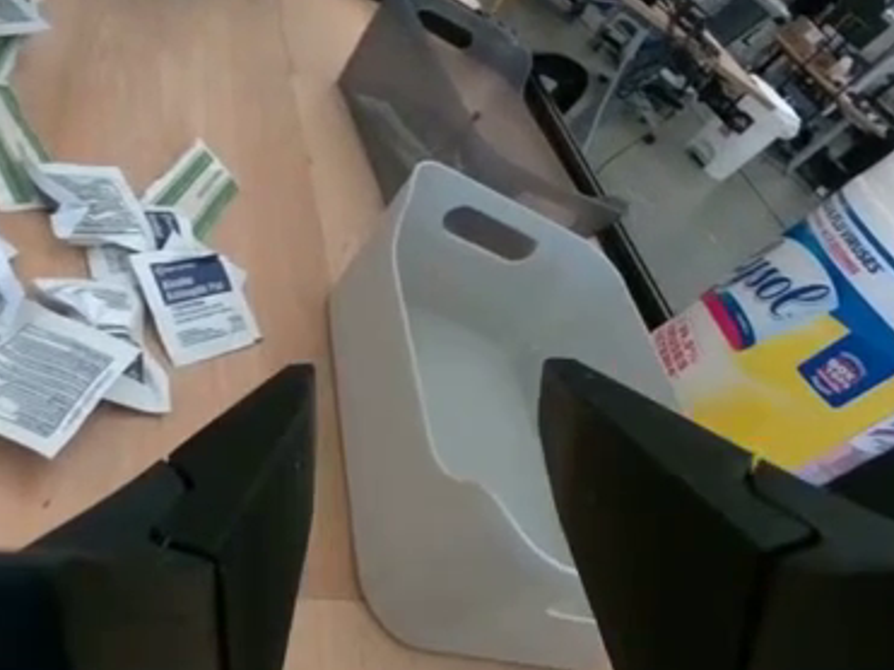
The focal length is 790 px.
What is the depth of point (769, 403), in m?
0.354
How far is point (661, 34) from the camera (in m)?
2.610
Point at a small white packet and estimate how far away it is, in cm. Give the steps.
Position in the image: (198, 309)
Endpoints: (176, 250), (218, 356)
Size in pixels = √((218 − 176)² + (356 − 250)²) = 114 px
True size ≈ 4.7 cm
Depth = focal length × true size ÷ size in pixels = 790 × 4.7 ÷ 114 = 32.6 cm
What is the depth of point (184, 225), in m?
0.346
